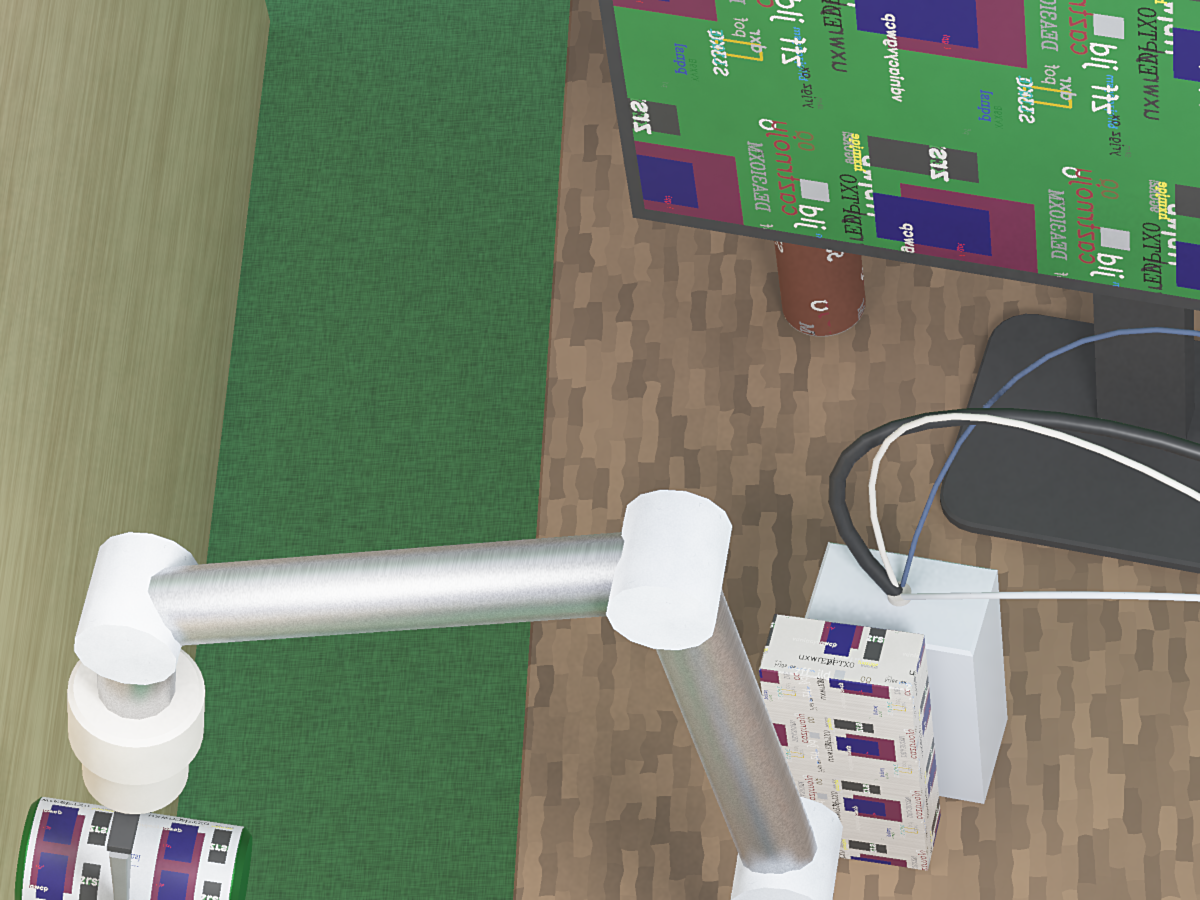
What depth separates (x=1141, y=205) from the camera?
2.617 meters

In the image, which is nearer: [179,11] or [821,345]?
[821,345]

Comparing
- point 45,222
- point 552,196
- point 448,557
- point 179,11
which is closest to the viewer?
point 448,557

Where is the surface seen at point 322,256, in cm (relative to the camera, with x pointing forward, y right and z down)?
(377.8, -22.9, -16.0)

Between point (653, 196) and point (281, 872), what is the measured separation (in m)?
0.857

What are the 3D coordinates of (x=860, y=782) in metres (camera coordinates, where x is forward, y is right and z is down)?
(2.581, 0.147, 0.188)

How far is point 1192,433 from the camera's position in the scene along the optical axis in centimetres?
279.8

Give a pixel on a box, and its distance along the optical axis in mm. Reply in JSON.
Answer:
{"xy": [857, 732], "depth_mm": 2540}

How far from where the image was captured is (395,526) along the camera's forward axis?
3598 mm

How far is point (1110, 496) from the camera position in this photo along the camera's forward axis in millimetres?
2776

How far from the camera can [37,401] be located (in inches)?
120.04

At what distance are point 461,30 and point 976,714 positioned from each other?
1460 millimetres

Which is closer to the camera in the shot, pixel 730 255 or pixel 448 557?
pixel 448 557

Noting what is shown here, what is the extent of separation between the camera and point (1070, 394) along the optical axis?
9.275ft

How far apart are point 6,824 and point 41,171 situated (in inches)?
17.88

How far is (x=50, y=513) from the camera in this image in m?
3.076

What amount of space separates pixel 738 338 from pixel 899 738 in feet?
1.427

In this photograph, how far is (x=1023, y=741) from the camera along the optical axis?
2.687 metres
